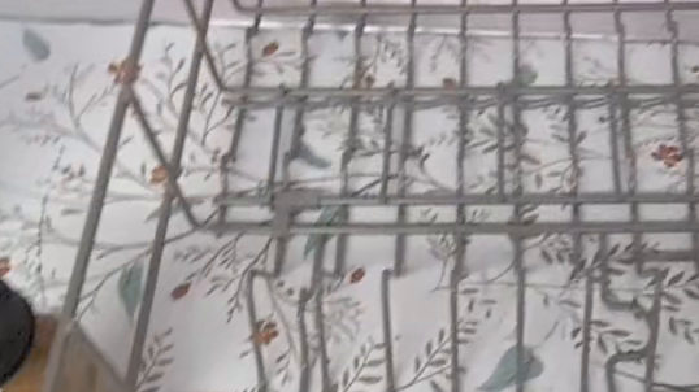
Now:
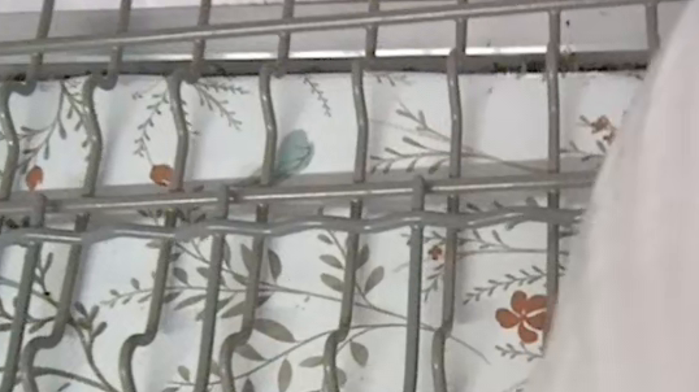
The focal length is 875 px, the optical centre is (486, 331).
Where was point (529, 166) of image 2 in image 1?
[662, 87]
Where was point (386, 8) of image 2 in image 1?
[571, 10]
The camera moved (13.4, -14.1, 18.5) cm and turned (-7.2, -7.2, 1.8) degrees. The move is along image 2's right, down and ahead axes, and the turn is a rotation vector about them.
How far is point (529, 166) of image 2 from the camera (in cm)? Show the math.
In image 1: (662, 87)
Lens distortion: small, but non-square pixels can throw off triangulation
Depth: about 25.1 cm
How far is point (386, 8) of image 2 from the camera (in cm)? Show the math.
In image 1: (571, 10)
Lens distortion: small, but non-square pixels can throw off triangulation
Depth: about 27.9 cm
